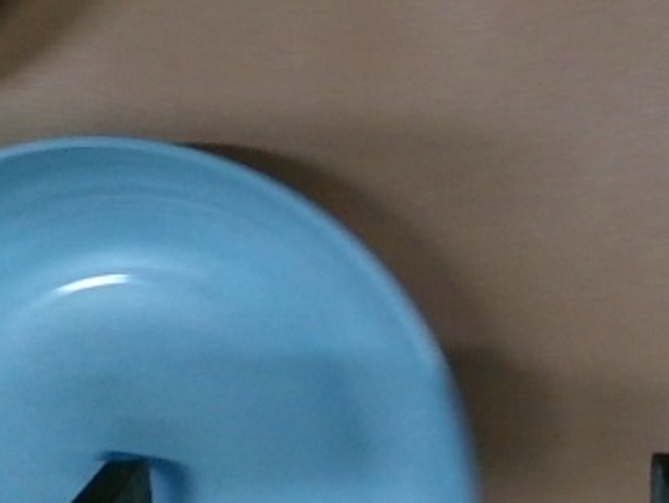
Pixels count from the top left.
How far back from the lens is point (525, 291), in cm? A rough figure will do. 24 cm
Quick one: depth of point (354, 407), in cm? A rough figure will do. 25 cm
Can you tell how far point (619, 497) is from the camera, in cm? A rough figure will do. 24 cm
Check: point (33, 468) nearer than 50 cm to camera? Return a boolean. true
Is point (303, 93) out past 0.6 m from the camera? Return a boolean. false
